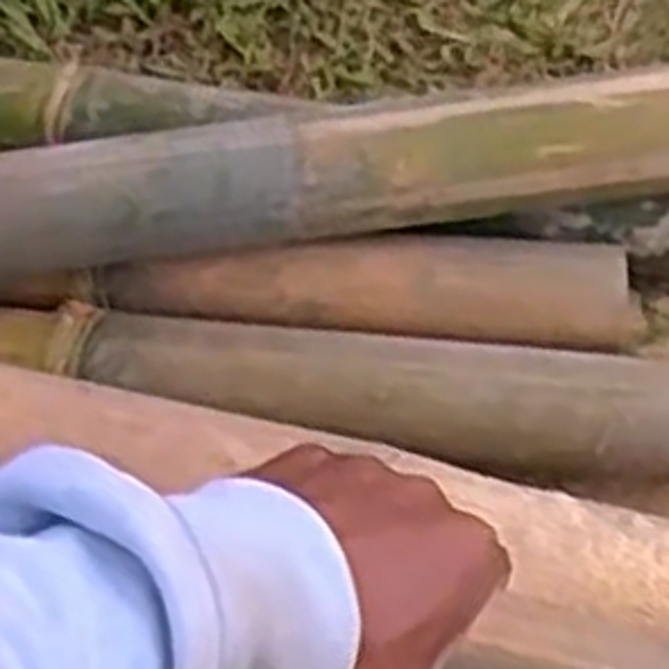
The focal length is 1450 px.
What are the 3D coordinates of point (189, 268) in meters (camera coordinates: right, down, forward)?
(-0.077, -0.035, 0.767)

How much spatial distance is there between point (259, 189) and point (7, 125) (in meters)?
0.186

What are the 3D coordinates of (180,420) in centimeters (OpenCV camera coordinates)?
(-7.5, 4.2, 71.0)

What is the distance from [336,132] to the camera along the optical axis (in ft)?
2.318

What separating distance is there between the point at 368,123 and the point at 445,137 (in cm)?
3.9

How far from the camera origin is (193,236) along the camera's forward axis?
73.8 cm

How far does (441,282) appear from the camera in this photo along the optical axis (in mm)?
769

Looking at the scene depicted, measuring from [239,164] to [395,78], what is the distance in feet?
0.656

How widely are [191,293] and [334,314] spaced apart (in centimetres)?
7.8

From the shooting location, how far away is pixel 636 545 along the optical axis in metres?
0.676

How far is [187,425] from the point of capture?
708 millimetres

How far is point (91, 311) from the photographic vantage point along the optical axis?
29.89 inches

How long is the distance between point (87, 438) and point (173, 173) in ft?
0.447

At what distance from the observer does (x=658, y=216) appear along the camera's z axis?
780 millimetres

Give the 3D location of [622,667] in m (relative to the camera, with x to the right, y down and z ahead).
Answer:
(0.089, 0.103, 0.475)

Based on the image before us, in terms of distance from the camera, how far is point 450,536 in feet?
1.555

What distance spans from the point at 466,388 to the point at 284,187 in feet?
0.432

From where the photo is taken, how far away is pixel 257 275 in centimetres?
76.9
